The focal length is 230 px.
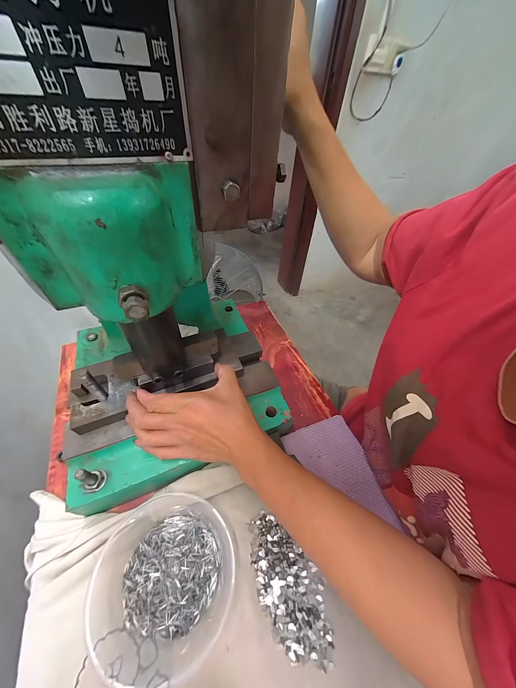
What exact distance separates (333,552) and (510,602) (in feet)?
0.32

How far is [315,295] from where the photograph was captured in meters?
1.79

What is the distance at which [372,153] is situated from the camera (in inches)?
47.94

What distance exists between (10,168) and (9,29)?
1.92 inches

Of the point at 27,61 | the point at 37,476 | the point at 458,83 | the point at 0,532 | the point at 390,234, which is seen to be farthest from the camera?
the point at 458,83

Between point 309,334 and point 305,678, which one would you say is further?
point 309,334

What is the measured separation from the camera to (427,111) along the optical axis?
3.653 ft

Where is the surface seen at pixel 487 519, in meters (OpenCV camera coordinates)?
(0.146, 0.112, 0.149)

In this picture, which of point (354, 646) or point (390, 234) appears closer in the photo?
point (354, 646)

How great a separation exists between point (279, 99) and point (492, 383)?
23.7 centimetres

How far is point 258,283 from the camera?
116.5 centimetres

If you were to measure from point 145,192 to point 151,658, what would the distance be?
369 mm

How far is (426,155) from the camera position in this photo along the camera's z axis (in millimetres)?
1306

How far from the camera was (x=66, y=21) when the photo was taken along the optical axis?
0.298 feet

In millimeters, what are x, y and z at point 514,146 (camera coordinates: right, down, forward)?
(1452, -1123, 1325)

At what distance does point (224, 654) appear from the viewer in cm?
20.7

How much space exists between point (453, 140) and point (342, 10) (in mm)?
879

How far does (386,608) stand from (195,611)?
6.59 inches

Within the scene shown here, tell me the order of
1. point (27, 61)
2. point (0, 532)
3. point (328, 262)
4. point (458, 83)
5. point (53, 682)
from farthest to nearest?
point (328, 262)
point (458, 83)
point (0, 532)
point (53, 682)
point (27, 61)

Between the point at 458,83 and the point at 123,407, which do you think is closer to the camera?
the point at 123,407

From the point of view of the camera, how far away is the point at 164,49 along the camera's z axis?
10.4cm

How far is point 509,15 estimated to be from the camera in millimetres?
908

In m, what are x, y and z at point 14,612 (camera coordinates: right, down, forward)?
(-0.356, 0.391, 0.341)
